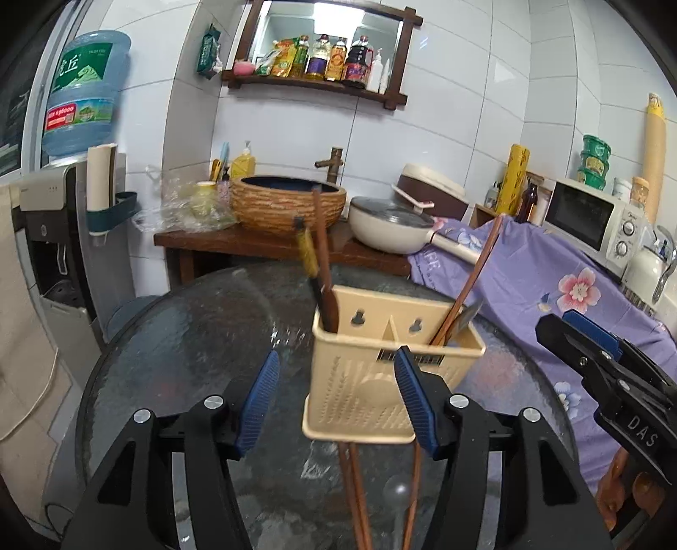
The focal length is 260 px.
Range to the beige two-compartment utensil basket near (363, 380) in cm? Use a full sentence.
The beige two-compartment utensil basket near (363, 380) has a depth from the camera of 19.8 cm.
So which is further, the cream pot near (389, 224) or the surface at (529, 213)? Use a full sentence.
Comparing the cream pot near (389, 224) with the surface at (529, 213), the object at greater depth is the surface at (529, 213).
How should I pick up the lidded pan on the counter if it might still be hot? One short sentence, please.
Hold it by its long handle and keep the lid level so it doesn't slide off.
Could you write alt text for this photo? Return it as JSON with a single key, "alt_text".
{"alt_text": "Wide-angle view of a tiled kitchen with a utensil holder on a round glass table and black gripper jaws in the foreground."}
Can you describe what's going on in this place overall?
This is a white-tiled room with a round, dark glass table in the middle, where black gripper jaws with blue pads are positioned near a plastic caddy of utensils. Around it are a water dispenser, a wooden counter with a basin and cookware, and a microwave on a surface draped with cloth. A mirror with a shelf of bottles and packets hangs on the back wall.
